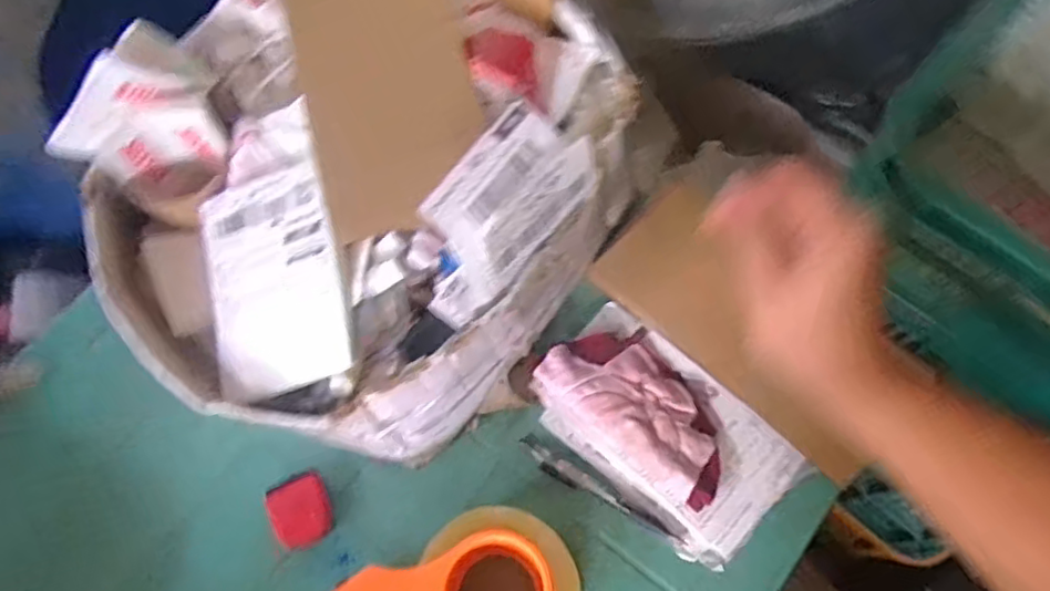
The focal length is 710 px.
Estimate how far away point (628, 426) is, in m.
0.544
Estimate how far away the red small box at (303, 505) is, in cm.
55.3
